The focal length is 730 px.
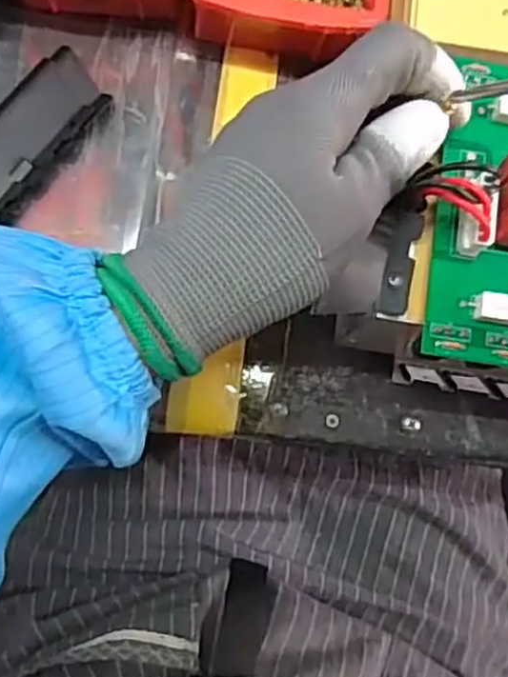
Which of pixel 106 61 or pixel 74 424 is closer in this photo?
pixel 74 424

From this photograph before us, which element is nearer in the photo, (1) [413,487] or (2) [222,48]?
(2) [222,48]

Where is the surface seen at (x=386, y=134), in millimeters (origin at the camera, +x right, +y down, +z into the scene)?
(49, -76, 274)

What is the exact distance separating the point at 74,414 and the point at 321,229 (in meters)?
0.103

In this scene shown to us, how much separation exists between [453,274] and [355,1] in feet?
0.540

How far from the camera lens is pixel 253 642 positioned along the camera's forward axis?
1.303ft

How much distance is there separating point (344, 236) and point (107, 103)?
184mm

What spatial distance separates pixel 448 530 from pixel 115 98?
0.356 m

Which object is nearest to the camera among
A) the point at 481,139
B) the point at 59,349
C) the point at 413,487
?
the point at 59,349

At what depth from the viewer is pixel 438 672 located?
458 millimetres

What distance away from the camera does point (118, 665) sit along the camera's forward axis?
1.312ft

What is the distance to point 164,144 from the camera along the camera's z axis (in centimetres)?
38.3

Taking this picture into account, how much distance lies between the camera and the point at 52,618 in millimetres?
448

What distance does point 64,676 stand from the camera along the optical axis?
16.35 inches

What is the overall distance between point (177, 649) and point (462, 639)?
208 millimetres

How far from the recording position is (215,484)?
50.6 centimetres

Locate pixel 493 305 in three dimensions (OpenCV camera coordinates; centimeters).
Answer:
(9.1, -1.3, 27.9)

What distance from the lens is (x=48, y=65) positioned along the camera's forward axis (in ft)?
1.245

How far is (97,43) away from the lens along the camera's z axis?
15.25 inches

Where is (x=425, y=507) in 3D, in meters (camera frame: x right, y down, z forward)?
(0.118, 0.117, 0.505)

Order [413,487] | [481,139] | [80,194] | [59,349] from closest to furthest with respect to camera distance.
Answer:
[59,349] < [481,139] < [80,194] < [413,487]

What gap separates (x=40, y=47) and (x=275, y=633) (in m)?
0.348

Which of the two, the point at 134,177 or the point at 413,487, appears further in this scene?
the point at 413,487
